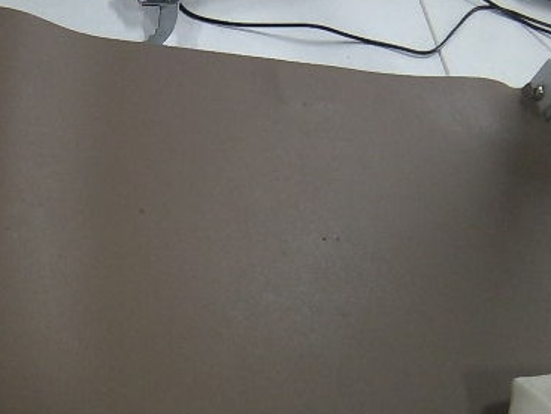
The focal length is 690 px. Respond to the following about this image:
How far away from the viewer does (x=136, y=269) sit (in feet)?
1.00

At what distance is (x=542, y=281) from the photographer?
1.220ft

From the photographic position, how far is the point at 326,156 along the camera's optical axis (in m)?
0.38

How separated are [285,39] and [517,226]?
0.29m

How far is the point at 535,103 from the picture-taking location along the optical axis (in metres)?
0.46

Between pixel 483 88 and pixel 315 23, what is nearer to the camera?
pixel 483 88

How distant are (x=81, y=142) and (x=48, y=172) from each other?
0.03 m

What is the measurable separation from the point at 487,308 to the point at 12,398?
0.744 ft

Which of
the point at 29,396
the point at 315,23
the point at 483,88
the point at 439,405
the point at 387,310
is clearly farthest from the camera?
the point at 315,23

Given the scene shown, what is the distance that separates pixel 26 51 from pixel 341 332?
217mm

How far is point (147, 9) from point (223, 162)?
26.3 cm

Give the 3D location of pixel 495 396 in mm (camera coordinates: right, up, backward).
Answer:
(99, -86, -321)

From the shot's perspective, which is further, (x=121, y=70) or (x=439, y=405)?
(x=121, y=70)

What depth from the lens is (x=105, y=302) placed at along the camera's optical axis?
0.29 metres

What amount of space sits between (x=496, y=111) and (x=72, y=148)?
0.26 m

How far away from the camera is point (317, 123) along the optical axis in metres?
0.39

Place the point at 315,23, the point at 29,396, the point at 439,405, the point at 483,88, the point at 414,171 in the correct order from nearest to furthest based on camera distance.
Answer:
the point at 29,396
the point at 439,405
the point at 414,171
the point at 483,88
the point at 315,23

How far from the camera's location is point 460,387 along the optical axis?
0.32 meters

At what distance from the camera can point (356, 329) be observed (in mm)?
320

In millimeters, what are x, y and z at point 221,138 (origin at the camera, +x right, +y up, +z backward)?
(-28, 36, -366)

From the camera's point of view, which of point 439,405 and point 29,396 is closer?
point 29,396

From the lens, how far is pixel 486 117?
43.8 centimetres

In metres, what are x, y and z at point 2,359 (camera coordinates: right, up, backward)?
(-0.107, -0.060, -0.260)
